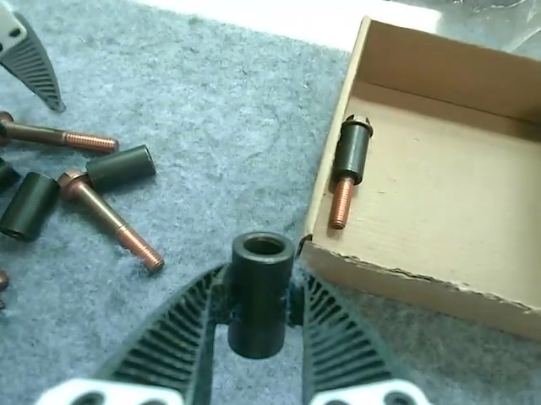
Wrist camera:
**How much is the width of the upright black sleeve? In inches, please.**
0.7 inches

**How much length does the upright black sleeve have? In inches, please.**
1.6 inches

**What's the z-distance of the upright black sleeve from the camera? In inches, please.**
4.5 inches

